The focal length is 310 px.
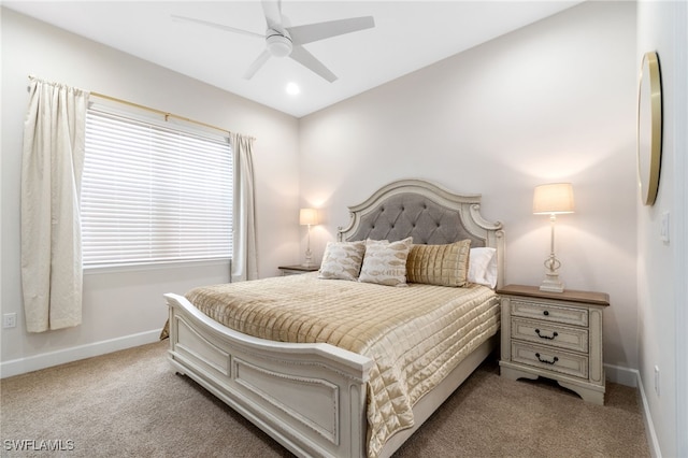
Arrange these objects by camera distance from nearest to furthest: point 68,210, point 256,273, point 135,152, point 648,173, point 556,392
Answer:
point 648,173 < point 556,392 < point 68,210 < point 135,152 < point 256,273

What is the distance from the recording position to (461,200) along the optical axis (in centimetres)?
298

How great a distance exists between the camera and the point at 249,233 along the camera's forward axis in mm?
3871

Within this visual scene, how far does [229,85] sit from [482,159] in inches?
117

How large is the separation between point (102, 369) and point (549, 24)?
4.71m

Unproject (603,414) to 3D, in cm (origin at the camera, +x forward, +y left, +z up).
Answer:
(187, -157, -112)

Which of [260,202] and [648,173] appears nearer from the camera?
[648,173]

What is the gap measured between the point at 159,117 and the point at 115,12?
0.97 metres

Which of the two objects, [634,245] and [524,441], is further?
[634,245]

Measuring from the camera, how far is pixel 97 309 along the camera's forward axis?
2887 mm

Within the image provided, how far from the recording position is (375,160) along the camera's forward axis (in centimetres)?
378

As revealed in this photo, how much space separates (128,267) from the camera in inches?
121

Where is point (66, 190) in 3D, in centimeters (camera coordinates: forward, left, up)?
(261, 234, 32)

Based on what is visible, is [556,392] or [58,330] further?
[58,330]

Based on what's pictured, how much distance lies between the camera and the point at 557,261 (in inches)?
94.3

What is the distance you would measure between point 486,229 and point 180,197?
10.5ft

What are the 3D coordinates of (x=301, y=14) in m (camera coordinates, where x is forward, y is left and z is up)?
(2.52, 0.34, 1.74)

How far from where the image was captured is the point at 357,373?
116cm

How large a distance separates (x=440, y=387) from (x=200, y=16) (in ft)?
10.8

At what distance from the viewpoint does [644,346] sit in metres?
1.86

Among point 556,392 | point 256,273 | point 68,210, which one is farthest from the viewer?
point 256,273

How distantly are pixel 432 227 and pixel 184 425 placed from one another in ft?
8.26

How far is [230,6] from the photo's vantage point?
7.97ft
